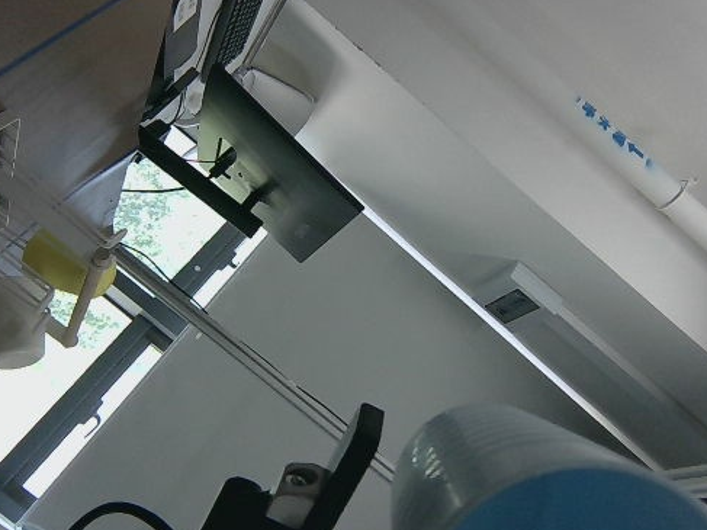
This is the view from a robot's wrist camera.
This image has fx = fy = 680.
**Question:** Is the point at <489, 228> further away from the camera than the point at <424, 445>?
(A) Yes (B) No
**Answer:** A

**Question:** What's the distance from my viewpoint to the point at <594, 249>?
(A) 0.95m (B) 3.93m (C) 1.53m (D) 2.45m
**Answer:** D

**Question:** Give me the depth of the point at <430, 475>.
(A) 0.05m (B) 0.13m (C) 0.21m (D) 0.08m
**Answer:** C

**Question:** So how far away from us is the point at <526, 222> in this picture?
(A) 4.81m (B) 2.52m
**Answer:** B

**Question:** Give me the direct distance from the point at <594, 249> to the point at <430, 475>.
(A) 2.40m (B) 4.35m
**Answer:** A

